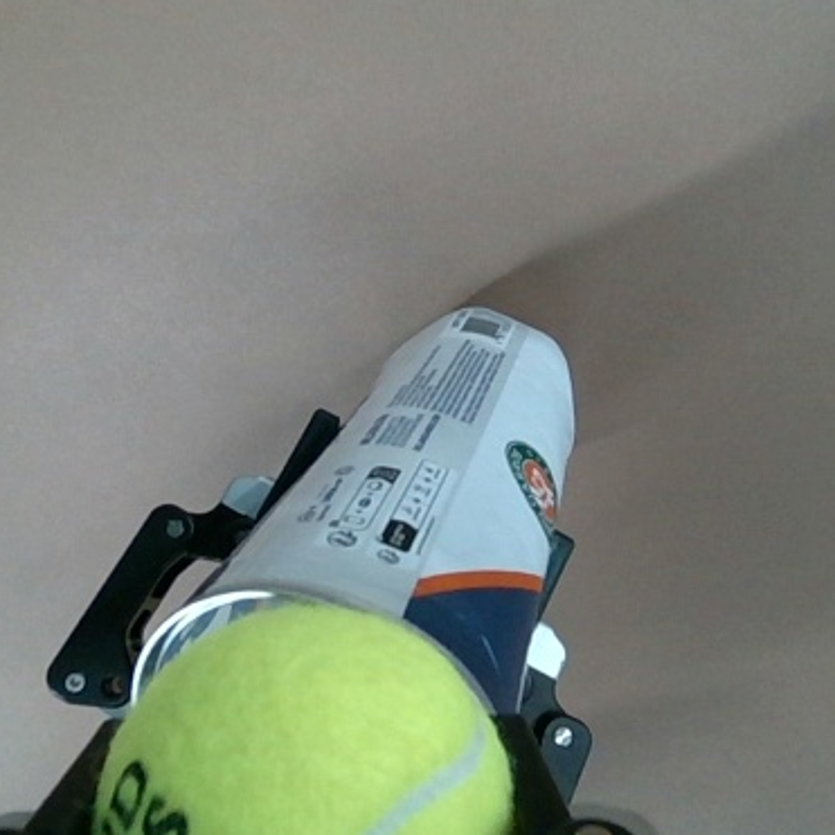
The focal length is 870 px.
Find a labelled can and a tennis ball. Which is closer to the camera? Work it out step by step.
Labelled can: pixel (419, 521), depth ≈ 15.2 cm
Tennis ball: pixel (304, 791), depth ≈ 10.5 cm
Comparison: 10.5 < 15.2
Closer: tennis ball
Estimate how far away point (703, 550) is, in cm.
33.7
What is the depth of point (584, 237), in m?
0.30
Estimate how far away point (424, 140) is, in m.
0.30
